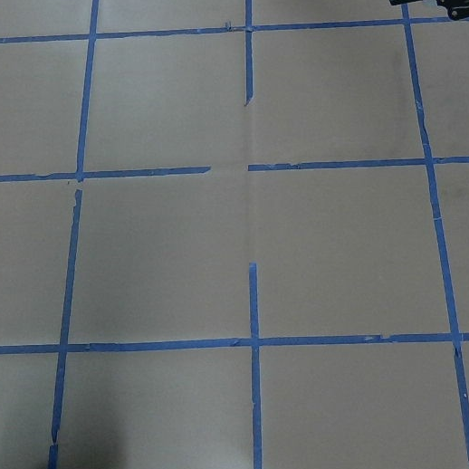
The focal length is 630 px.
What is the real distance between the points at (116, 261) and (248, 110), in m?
0.286
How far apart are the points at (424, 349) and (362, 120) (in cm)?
32.2
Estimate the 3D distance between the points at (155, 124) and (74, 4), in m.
0.270
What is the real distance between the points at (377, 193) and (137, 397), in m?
0.408
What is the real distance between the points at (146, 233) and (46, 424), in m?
0.263
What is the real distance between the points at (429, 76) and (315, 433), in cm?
52.4
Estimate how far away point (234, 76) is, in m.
0.947
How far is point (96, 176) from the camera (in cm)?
89.7
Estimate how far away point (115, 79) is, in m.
0.954
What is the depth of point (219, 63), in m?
0.956
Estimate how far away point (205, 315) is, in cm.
80.2
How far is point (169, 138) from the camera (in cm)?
90.8
